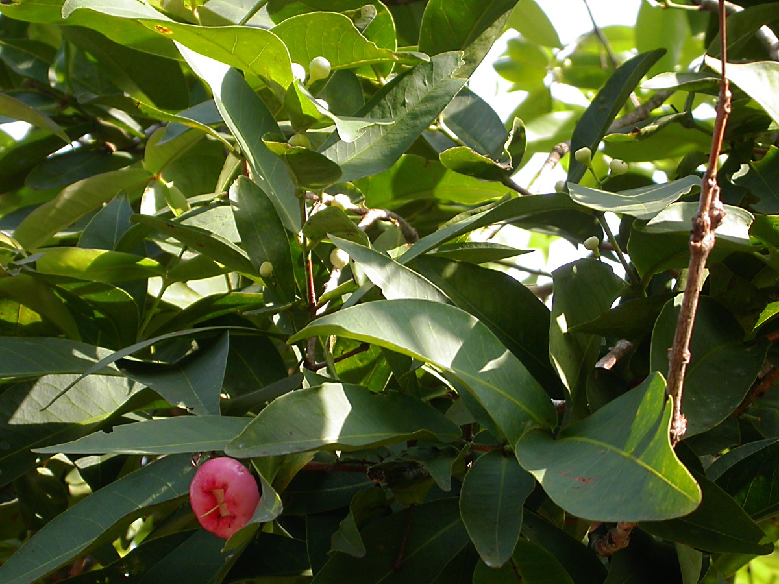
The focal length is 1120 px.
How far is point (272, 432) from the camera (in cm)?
55.0
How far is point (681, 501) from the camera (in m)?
0.48
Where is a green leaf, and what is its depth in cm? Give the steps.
Pixel: (448, 353)
Opposite edges: (343, 309), (556, 414)
Size in the image = √((556 - 343)² + (414 - 309)²) = 237 px
Actual size ≈ 12.4 cm
Depth = focal length × actual size / size in the image = 1120 × 12.4 / 237 = 58.6 cm
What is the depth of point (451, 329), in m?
0.59
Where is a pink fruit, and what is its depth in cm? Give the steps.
Pixel: (223, 496)
Opposite edges: (221, 458), (225, 538)
Size in the image = √((225 - 221)² + (538 - 458)²) = 80 px
Actual size ≈ 4.3 cm
Depth = focal length × actual size / size in the image = 1120 × 4.3 / 80 = 60.2 cm
